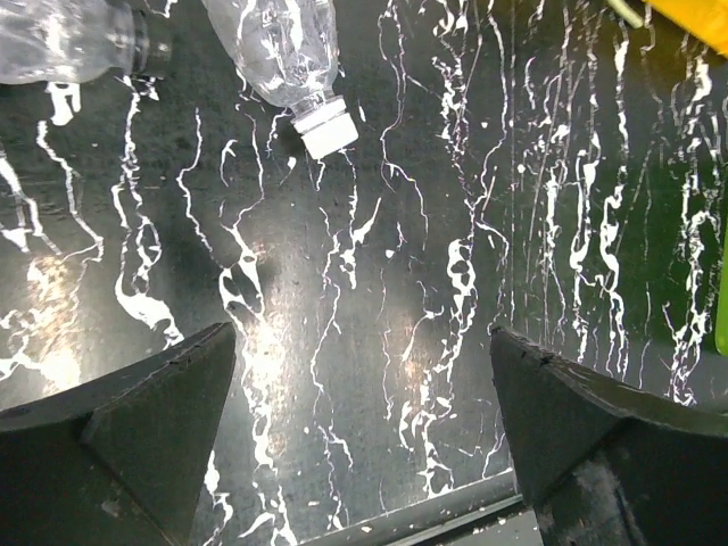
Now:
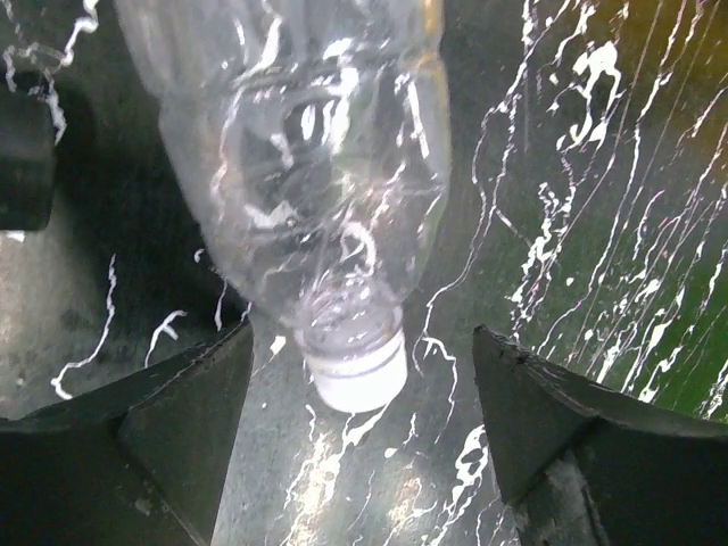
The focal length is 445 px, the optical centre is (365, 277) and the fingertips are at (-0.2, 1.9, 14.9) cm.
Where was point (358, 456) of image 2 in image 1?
[366, 253]
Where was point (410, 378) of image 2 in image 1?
[385, 193]
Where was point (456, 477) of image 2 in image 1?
[452, 285]
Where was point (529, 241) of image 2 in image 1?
[439, 96]
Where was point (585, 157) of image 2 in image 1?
[458, 38]
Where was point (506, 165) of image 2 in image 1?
[403, 47]
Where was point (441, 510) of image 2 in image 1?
[450, 316]
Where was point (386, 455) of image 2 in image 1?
[387, 255]
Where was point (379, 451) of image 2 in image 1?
[381, 250]
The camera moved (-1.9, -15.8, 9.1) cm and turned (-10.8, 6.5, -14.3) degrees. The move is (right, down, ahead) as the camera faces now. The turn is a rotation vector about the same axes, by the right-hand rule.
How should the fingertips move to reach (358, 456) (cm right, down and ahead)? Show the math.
In image 1: (366, 253)
Lens distortion: small
With the camera's turn undone = (366, 253) rotated by (10.8, -6.5, 14.3) degrees = (332, 162)
Parallax in y = 162 − 456 = -294 px
Pixels from centre = 162 − 277 = -115 px
Depth = (focal length × move down − pixels from centre × move ahead) / parallax = (445 × (-15.8) − (-115) × 9.1) / (-294) = (-7031 − (-1046.5)) / (-294) = -5984.5 / (-294) = 20.4 cm
Right of the camera = (x − centre x) × depth / focal length = (358 − 365) × 20.4 / 445 = -0.3 cm
Down from the camera = (y − centre y) × depth / focal length = (456 − 277) × 20.4 / 445 = 8.2 cm
Offset = (right, down, depth) − fingertips = (-0.3, 8.2, 20.4) − (-0.2, 1.9, 14.9) = (-0.1, 6.3, 5.5) cm
Between the fingers? no
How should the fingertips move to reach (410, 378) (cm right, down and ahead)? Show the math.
In image 1: (385, 193)
Lens distortion: small
With the camera's turn undone = (385, 193) rotated by (10.8, -6.5, 14.3) degrees = (367, 105)
Parallax in y = 105 − 378 = -273 px
Pixels from centre = 105 − 277 = -172 px
Depth = (focal length × move down − pixels from centre × move ahead) / parallax = (445 × (-15.8) − (-172) × 9.1) / (-273) = (-7031 − (-1565.2)) / (-273) = -5465.8 / (-273) = 20.0 cm
Right of the camera = (x − centre x) × depth / focal length = (410 − 365) × 20.0 / 445 = 2.0 cm
Down from the camera = (y − centre y) × depth / focal length = (378 − 277) × 20.0 / 445 = 4.5 cm
Offset = (right, down, depth) − fingertips = (2.0, 4.5, 20.0) − (-0.2, 1.9, 14.9) = (2.2, 2.6, 5.1) cm
Between the fingers? no
